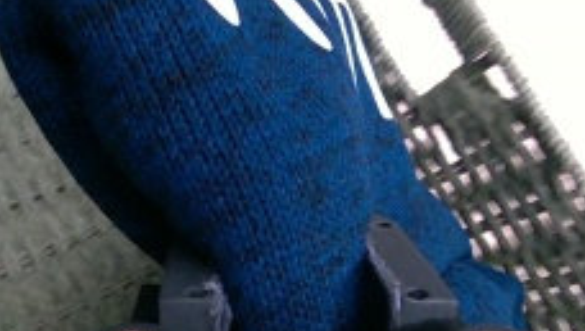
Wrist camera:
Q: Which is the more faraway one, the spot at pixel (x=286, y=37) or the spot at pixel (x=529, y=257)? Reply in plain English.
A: Farther: the spot at pixel (x=529, y=257)
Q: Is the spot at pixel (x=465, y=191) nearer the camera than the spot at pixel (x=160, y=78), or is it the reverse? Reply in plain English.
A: I'd say the spot at pixel (x=160, y=78).
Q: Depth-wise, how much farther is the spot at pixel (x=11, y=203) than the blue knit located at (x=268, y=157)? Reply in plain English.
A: Approximately 133 mm.
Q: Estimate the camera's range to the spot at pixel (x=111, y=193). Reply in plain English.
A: I'd estimate 102 mm.
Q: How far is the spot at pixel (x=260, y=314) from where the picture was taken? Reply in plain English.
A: 83 mm from the camera.
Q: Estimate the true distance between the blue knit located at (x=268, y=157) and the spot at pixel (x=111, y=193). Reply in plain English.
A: Looks like 34 mm.
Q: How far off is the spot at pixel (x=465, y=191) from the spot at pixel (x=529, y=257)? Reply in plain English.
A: My estimate is 36 mm.
